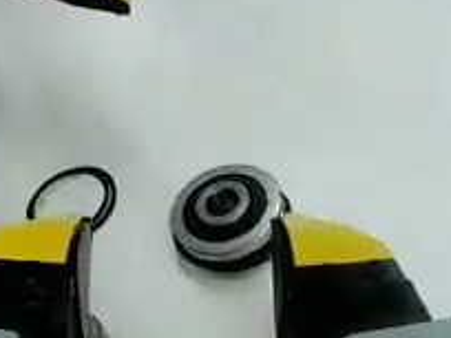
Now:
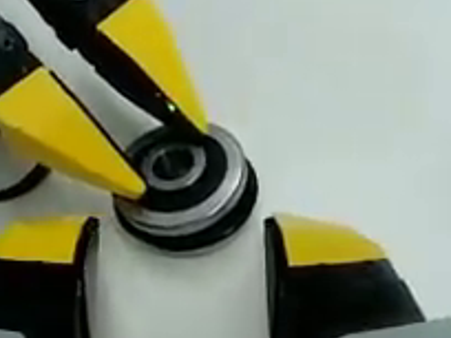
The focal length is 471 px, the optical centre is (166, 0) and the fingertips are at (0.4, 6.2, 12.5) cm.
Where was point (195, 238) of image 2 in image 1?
[238, 263]
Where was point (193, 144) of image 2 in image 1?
[238, 184]
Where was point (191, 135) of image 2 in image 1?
[237, 176]
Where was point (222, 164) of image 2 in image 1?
[262, 200]
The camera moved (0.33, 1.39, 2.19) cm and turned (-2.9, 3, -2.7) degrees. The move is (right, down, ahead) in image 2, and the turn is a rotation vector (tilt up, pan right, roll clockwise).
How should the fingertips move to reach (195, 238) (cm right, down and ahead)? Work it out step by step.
Match in image 1: (238, 263)
Lens distortion: too large to triangulate
Depth ≈ 12.1 cm
Right of the camera ≈ 0.8 cm
Down from the camera ≈ 6.7 cm
Offset = (right, down, depth) − fingertips = (0.8, 6.7, 12.1) − (0.4, 6.2, 12.5) = (0.4, 0.5, -0.4) cm
Would the fingertips close on that exact spot? yes
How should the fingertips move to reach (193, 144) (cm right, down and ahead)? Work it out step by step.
Match in image 1: (238, 184)
Lens distortion: too large to triangulate
Depth ≈ 13.8 cm
Right of the camera ≈ 0.8 cm
Down from the camera ≈ 4.4 cm
Offset = (right, down, depth) − fingertips = (0.8, 4.4, 13.8) − (0.4, 6.2, 12.5) = (0.4, -1.8, 1.3) cm
Would the fingertips close on that exact spot? maybe
